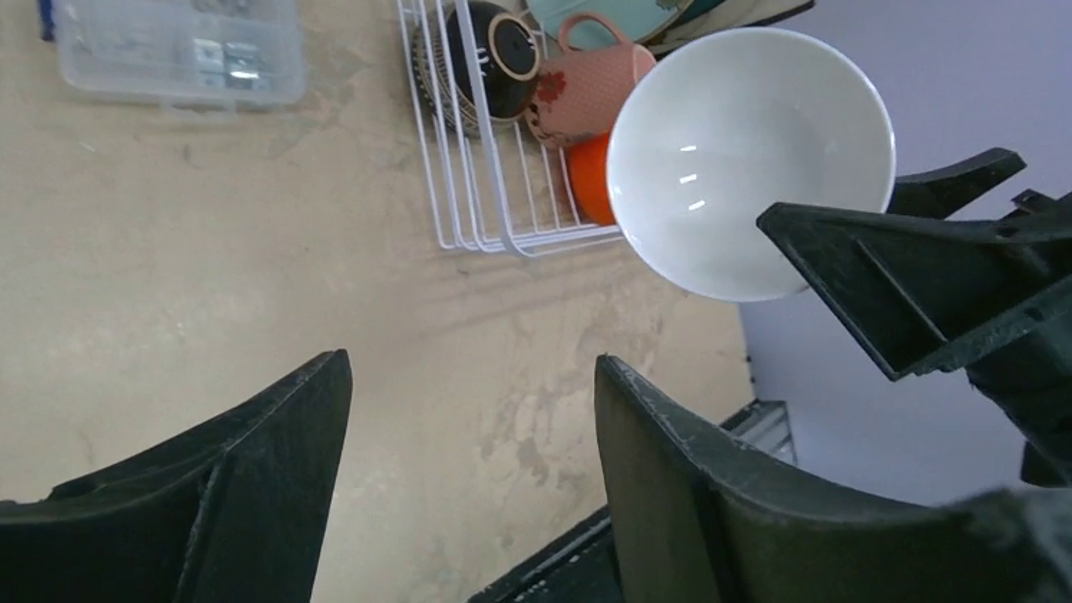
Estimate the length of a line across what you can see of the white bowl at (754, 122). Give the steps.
Real size ≈ 11.5 cm
Opposite edges: (645, 260), (849, 60)
Size in the image = √((849 − 645)² + (260 − 60)²) = 286 px
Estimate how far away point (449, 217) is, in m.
0.526
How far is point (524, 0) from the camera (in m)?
0.615
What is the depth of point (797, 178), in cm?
27.5
